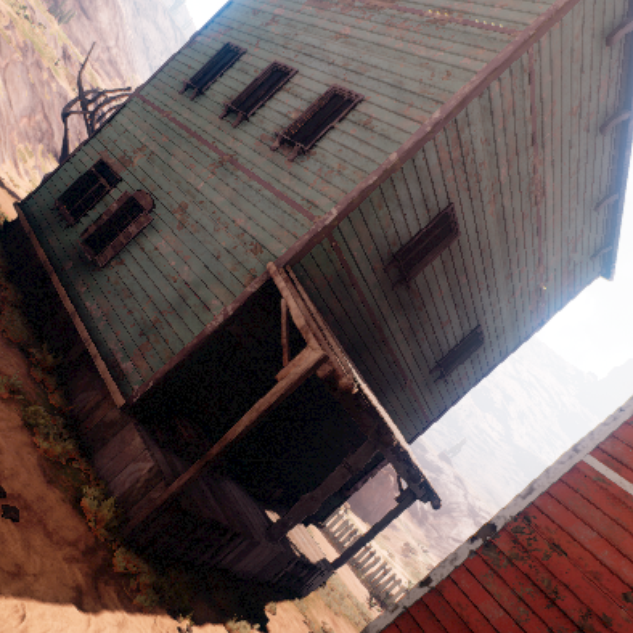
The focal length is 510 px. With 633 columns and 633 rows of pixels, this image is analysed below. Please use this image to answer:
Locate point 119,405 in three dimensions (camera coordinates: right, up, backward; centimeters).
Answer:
(-301, -137, -741)

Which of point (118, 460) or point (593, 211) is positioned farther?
point (593, 211)

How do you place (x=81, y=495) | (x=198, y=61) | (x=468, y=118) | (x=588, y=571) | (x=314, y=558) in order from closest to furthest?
(x=588, y=571) → (x=81, y=495) → (x=468, y=118) → (x=314, y=558) → (x=198, y=61)

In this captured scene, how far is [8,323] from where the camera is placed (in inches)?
340

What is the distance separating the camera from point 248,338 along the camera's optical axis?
26.9 feet

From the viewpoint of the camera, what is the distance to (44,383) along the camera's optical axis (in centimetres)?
825

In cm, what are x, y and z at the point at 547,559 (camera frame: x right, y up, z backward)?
(250, -270, -568)

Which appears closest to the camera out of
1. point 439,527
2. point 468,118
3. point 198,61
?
point 468,118

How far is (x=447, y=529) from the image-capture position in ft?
192

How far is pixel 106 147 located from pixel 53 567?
10189 millimetres

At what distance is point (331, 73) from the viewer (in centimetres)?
997

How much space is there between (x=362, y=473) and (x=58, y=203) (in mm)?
9963

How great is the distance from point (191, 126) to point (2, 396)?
6.92m

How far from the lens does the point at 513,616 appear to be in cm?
545

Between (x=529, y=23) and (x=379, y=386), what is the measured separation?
263 inches

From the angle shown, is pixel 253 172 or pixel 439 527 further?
pixel 439 527

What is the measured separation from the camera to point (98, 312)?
900 cm

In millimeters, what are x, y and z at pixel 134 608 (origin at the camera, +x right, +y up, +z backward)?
(-2052, -3284, -5239)

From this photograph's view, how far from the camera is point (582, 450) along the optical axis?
20.6 ft

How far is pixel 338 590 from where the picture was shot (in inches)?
521

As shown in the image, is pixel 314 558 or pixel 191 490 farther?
pixel 314 558

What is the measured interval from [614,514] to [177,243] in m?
7.48

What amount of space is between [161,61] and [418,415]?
8329 centimetres
